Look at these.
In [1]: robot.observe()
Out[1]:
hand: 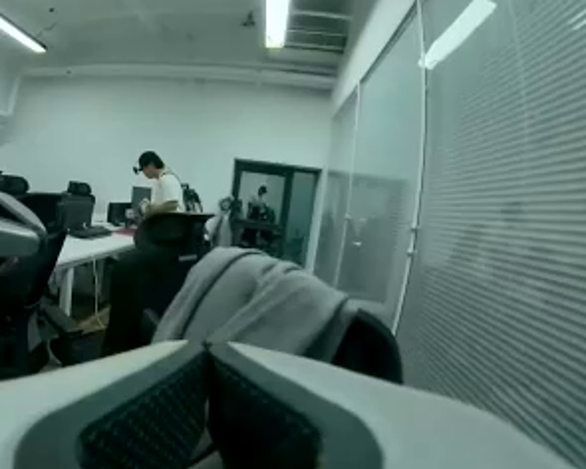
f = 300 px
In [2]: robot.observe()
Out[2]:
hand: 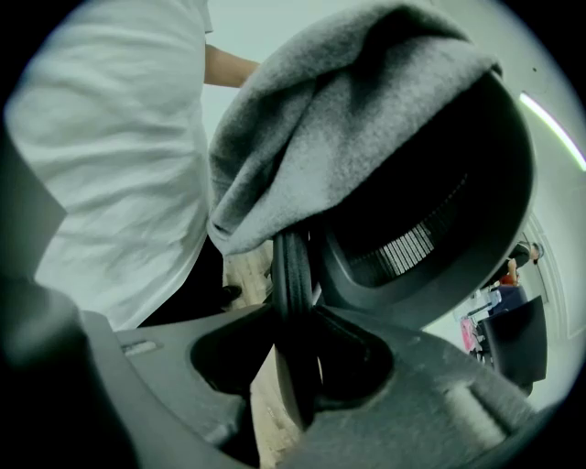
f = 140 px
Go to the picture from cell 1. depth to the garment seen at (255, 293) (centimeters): 32.9
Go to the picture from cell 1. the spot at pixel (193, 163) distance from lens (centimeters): 398.1
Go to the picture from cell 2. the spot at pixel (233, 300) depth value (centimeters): 102.3
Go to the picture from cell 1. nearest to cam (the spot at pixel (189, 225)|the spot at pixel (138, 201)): spot at pixel (189, 225)
